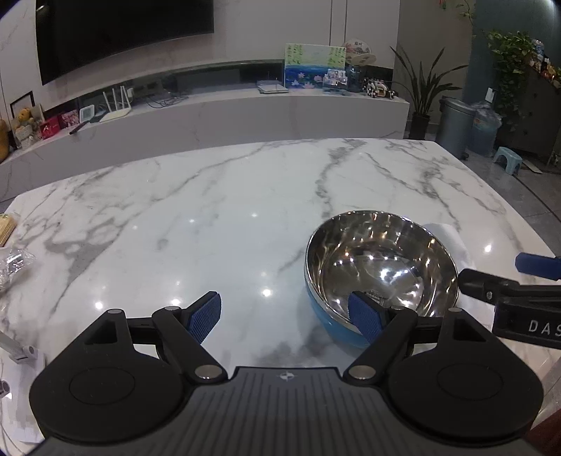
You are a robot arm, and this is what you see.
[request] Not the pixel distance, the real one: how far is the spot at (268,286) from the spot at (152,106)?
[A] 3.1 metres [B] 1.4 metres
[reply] B
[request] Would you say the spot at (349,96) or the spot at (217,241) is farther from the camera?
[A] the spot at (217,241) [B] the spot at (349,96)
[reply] B
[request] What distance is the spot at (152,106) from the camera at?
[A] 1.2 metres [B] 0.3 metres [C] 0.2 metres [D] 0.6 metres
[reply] A
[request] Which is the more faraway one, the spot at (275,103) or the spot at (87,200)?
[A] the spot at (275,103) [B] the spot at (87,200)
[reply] A
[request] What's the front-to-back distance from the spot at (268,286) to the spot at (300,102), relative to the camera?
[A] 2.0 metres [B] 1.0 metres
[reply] B
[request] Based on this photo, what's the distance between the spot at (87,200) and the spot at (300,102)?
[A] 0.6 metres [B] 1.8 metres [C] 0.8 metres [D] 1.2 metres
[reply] D
